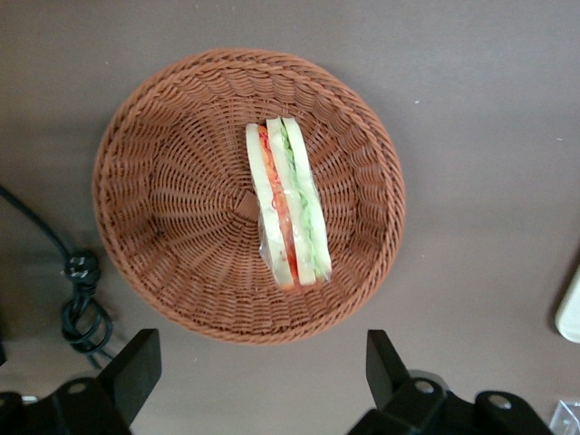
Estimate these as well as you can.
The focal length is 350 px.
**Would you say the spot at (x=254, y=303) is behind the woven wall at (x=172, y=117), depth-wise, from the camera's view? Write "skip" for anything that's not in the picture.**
Yes

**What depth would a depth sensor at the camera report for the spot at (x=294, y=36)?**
12.6 inches

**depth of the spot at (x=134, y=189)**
13.9 inches

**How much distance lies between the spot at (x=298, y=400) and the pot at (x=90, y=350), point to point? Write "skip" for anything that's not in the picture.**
skip

